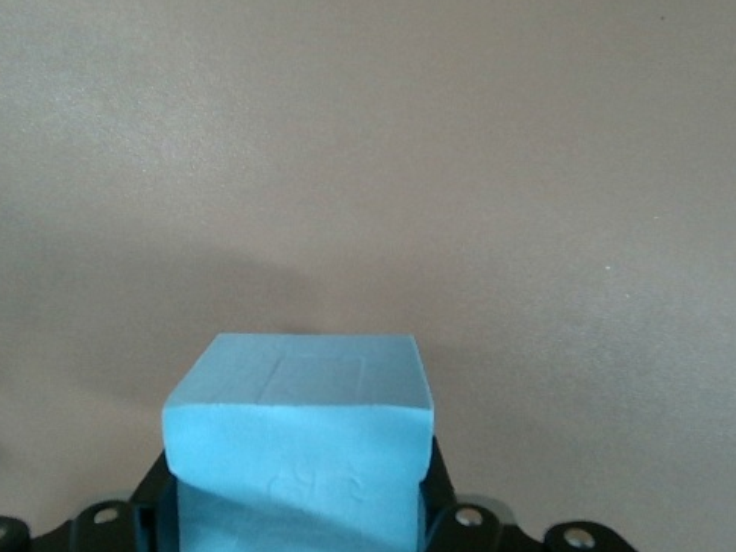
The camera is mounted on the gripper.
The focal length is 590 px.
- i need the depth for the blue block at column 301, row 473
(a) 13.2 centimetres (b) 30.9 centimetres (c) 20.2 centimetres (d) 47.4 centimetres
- a
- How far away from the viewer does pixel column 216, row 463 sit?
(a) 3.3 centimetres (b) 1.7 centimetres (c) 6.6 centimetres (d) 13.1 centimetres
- d
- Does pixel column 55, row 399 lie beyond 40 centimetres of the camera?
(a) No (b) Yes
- a
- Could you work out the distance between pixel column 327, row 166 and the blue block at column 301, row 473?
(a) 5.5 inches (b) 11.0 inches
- a
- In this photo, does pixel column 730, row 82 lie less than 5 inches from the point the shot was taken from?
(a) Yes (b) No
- b
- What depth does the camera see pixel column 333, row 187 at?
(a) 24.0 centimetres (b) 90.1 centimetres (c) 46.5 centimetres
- a
